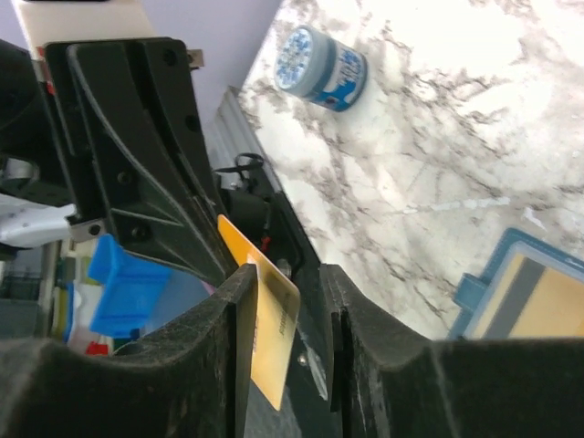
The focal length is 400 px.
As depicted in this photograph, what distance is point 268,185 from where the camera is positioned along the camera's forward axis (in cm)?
51.5

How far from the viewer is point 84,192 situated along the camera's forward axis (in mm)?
205

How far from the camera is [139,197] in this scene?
0.202 meters

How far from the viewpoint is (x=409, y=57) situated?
350mm

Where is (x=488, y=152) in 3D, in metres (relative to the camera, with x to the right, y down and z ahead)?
(0.139, -0.047, 0.274)

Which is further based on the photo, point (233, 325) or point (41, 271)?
point (41, 271)

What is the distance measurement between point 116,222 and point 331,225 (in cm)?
24.5

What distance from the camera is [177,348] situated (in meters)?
0.072

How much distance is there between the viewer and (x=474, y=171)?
28.1cm

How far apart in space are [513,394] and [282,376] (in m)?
0.147

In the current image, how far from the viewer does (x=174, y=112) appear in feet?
0.613

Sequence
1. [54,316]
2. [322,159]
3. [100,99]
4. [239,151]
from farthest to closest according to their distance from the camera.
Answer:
[54,316], [239,151], [322,159], [100,99]

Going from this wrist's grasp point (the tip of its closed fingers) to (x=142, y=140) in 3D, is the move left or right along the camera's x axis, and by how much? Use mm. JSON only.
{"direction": "left", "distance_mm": 65}

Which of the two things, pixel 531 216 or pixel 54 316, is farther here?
pixel 54 316

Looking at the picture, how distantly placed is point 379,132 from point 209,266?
0.250 meters

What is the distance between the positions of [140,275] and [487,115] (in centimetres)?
67.5

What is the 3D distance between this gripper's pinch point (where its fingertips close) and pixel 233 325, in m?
0.060

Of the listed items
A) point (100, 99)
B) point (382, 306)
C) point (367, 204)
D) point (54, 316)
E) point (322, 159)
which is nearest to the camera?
point (100, 99)

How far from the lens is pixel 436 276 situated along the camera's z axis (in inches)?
11.64

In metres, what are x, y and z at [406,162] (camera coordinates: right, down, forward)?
(0.098, -0.048, 0.335)

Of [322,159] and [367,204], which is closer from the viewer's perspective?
[367,204]

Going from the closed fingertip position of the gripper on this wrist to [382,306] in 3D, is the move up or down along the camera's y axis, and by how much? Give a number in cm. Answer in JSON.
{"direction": "down", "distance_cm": 5.5}

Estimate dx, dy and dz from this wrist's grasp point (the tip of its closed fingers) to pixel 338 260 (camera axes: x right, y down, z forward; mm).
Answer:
(48, 22, 241)

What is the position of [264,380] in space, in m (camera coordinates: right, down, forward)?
(-0.012, 0.072, 0.178)

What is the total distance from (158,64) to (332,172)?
0.258 meters

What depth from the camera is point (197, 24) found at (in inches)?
23.78

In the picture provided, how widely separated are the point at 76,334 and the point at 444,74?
218.7 cm
